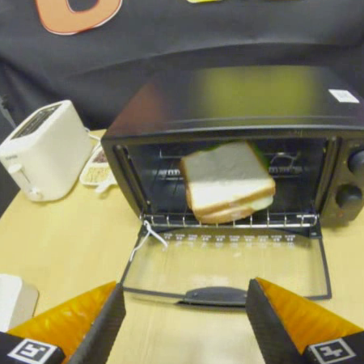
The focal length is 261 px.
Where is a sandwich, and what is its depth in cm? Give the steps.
Pixel: (227, 182)
Opposite edges: (186, 194), (268, 172)
Size in the image = √((268 - 186)² + (194 - 172)²) = 85 px
Actual size ≈ 11.1 cm
Distance = focal length × actual size / size in the image = 261 × 11.1 / 85 = 34.1 cm
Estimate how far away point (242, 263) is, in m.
0.344
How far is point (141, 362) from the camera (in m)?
0.239
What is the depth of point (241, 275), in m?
0.328
